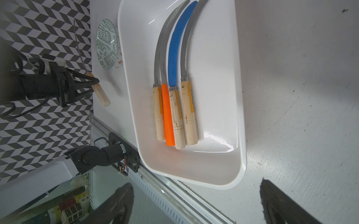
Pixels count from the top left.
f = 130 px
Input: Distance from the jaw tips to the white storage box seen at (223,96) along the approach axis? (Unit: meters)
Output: 0.161 m or so.
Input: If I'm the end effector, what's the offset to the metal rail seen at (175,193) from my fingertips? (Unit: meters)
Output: 0.033 m left, 0.239 m down and 0.153 m forward from the fingertips.
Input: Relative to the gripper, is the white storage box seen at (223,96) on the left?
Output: no
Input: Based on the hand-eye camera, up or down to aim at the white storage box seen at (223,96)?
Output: Up.
